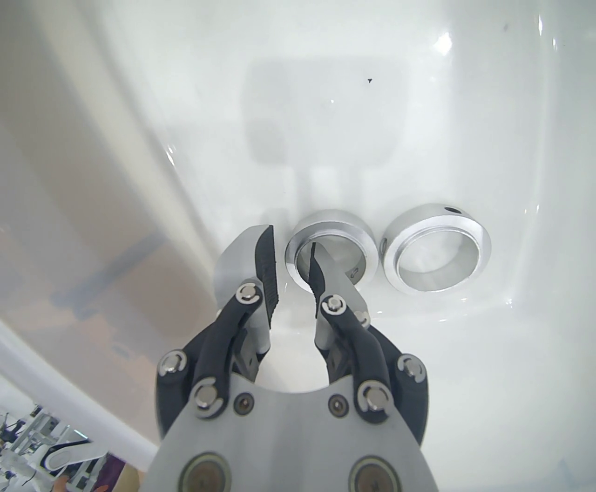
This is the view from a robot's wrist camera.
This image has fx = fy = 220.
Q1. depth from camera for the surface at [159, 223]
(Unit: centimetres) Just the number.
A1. 13.1

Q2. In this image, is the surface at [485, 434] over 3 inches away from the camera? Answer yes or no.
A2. yes

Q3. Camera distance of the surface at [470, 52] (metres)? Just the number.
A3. 0.075

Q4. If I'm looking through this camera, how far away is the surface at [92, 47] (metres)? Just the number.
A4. 0.092

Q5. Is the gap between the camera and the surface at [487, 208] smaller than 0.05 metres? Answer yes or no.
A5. no

